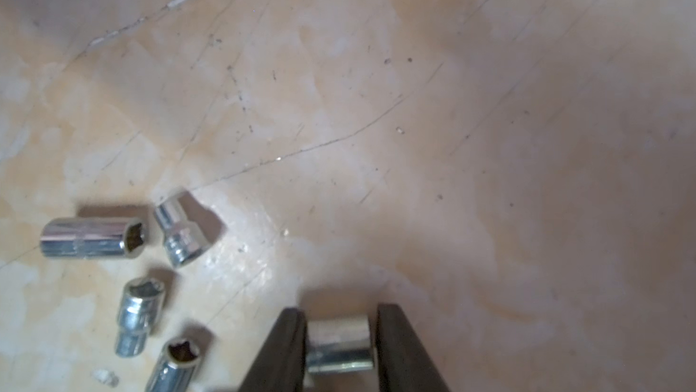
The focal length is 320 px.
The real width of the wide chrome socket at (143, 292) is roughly 0.4 in.
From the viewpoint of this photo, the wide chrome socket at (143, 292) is 3.8 in away.
